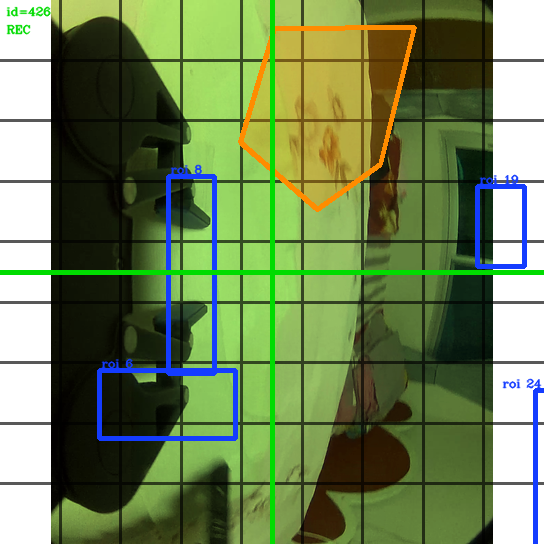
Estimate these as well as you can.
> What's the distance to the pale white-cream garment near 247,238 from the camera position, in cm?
Approx. 19.5 cm
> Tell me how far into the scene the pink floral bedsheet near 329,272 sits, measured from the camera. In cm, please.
Approx. 30.4 cm
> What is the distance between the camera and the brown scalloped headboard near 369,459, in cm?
Approx. 101.6 cm
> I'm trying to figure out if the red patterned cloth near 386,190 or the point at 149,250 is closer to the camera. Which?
The point at 149,250
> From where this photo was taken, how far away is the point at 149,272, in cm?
Approx. 13.9 cm
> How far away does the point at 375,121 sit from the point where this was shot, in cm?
Approx. 77.9 cm
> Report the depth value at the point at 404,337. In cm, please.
Approx. 157.4 cm
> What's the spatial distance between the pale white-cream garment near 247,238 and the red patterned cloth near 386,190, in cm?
Approx. 110.0 cm
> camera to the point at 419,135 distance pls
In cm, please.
Approx. 132.7 cm
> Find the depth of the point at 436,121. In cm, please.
Approx. 121.8 cm
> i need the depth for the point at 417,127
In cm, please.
Approx. 132.6 cm
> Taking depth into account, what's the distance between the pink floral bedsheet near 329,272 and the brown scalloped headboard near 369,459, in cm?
Approx. 139.9 cm
